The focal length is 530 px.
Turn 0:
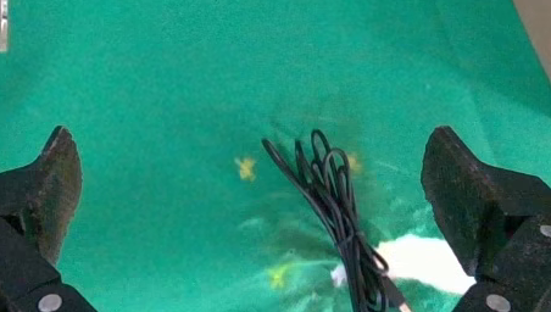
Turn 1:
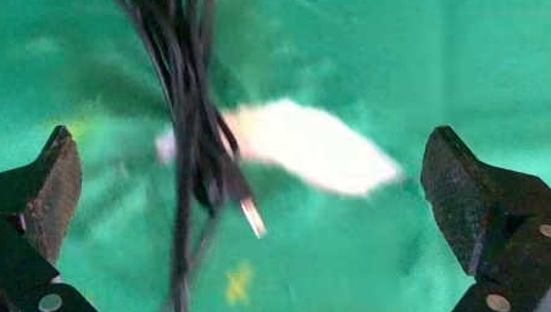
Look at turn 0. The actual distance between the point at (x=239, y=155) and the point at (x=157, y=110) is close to 6.2 cm.
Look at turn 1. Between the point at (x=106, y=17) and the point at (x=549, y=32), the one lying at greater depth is the point at (x=549, y=32).
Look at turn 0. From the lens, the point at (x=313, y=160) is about 34.8 cm away.
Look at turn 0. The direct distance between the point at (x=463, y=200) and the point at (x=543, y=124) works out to 28.6 cm.
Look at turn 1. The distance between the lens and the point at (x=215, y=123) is 20.0 cm.
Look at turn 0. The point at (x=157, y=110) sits 34.5 cm from the camera.
